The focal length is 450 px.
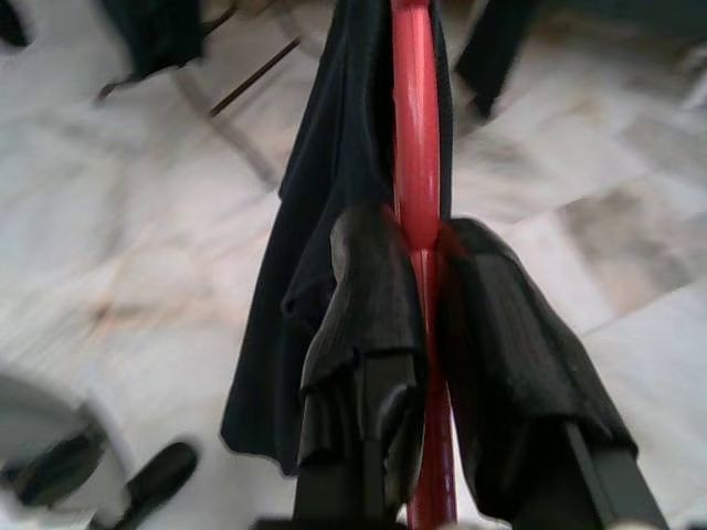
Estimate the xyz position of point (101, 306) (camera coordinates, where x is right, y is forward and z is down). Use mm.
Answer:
(-537, 937, 101)

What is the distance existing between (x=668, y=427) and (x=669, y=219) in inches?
21.82

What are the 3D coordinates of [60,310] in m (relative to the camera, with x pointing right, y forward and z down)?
(-0.618, 0.928, 0.109)

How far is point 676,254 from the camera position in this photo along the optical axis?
107.2 centimetres

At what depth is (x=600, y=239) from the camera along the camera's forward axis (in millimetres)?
1091

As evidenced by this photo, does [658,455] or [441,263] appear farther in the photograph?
[658,455]

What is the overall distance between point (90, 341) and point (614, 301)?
3.649ft

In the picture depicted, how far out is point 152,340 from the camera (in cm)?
89.8

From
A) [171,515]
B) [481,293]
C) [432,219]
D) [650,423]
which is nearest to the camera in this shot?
[481,293]

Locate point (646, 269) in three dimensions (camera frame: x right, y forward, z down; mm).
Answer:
(678, 1040, 27)

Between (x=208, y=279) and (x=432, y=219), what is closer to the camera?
(x=432, y=219)

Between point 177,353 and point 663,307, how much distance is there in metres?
1.041

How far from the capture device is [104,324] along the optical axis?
3.000ft

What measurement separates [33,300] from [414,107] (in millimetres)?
1104

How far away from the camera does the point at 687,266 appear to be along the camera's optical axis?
3.448 feet

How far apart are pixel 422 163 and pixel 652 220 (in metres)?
1.285

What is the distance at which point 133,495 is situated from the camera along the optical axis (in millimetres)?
679

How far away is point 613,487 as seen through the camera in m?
0.073

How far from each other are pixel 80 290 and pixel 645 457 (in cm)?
117.3

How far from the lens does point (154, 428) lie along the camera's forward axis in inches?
31.62

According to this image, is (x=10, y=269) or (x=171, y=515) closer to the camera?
(x=171, y=515)

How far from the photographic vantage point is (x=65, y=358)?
0.870 m

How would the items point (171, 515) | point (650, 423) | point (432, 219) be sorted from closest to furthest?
1. point (432, 219)
2. point (171, 515)
3. point (650, 423)
